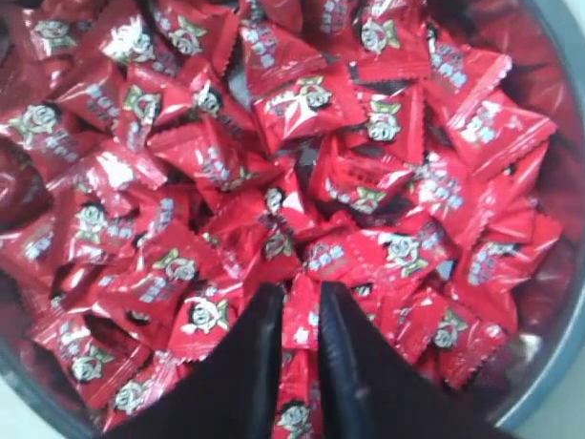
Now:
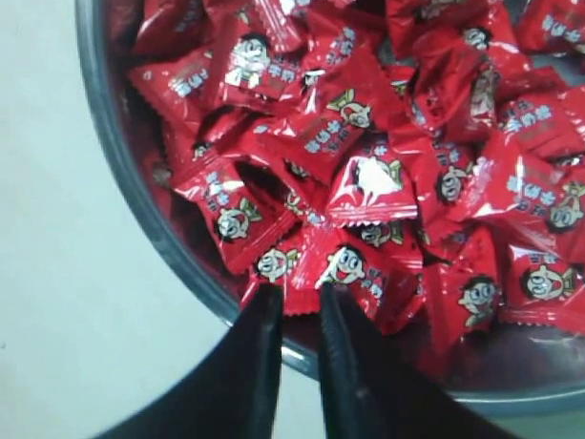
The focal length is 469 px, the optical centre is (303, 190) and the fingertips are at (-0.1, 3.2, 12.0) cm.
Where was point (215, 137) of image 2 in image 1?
[69, 287]
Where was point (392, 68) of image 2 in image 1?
[206, 230]
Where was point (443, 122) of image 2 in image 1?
[247, 276]
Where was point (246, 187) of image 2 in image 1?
[93, 336]
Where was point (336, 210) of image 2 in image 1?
[177, 346]
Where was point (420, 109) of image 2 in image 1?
[235, 259]
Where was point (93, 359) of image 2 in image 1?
out of view
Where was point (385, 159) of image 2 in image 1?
[214, 300]
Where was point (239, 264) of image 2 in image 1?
[97, 401]
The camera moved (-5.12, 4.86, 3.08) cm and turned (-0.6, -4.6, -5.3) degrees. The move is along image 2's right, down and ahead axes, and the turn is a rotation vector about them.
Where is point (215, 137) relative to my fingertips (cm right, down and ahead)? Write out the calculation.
Match in image 1: (69, 287)
Lens distortion: small
Without the rotation = (69, 287) rotated by (0.6, 4.6, 5.3) degrees = (107, 259)
Disparity in y = 259 − 137 = 122 px
Pixels from centre = 259 − 190 = 69 px
Depth = (focal length × move down − pixels from centre × move ahead) ÷ disparity = (469 × 4.86 − 69 × 3.08) ÷ 122 = (2279.34 − 212.52) ÷ 122 = 2066.82 ÷ 122 = 16.9 cm
Right of the camera = (x − centre x) × depth ÷ focal length = (215 − 303) × 16.9 ÷ 469 = -3.2 cm
Down from the camera = (y − centre y) × depth ÷ focal length = (137 − 190) × 16.9 ÷ 469 = -1.9 cm
From the fingertips = (right, down, depth) − fingertips = (-3.2, -1.9, 16.9) − (-0.1, 3.2, 12.0) = (-3.1, -5.1, 4.9) cm
Between the fingers? no
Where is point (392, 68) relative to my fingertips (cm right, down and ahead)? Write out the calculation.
Match in image 1: (206, 230)
Lens distortion: small
Without the rotation = (206, 230) rotated by (0.6, 4.6, 5.3) degrees = (242, 217)
Disparity in x = 242 − 392 = -150 px
Pixels from centre = 242 − 303 = -61 px
Depth = (focal length × move right − pixels from centre × move ahead) ÷ disparity = (469 × (-5.12) − (-61) × 3.08) ÷ (-150) = (-2401.28 − (-187.88)) ÷ (-150) = -2213.4 ÷ (-150) = 14.8 cm
Right of the camera = (x − centre x) × depth ÷ focal length = (392 − 303) × 14.8 ÷ 469 = 2.8 cm
Down from the camera = (y − centre y) × depth ÷ focal length = (68 − 190) × 14.8 ÷ 469 = -3.8 cm
From the fingertips = (right, down, depth) − fingertips = (2.8, -3.8, 14.8) − (-0.1, 3.2, 12.0) = (2.9, -7.0, 2.8) cm
Between the fingers? no
